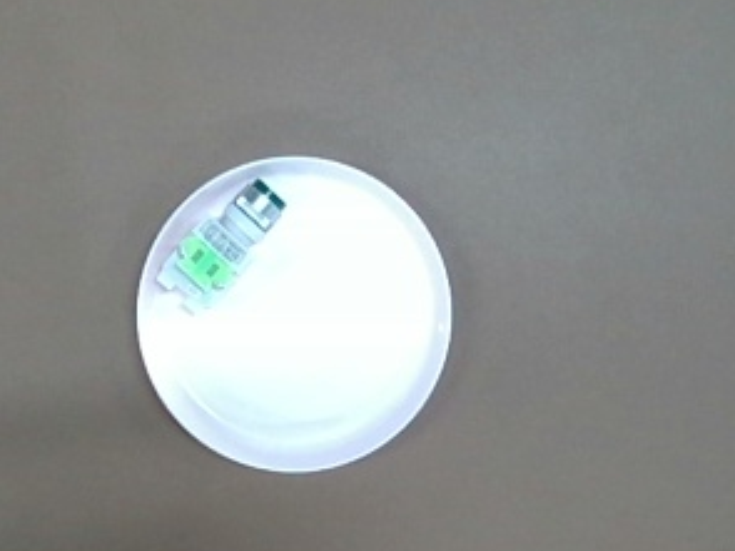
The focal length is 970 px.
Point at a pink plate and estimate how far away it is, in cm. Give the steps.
Location: (327, 350)
Edges: (138, 315), (452, 315)
Apparent span = 452 − 138 = 314 px
True span ≈ 18.6 cm
Distance = focal length × true span / apparent span = 970 × 18.6 / 314 = 57.5 cm
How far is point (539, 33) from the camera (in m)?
0.56
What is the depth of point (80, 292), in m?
0.58
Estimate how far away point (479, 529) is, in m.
0.60
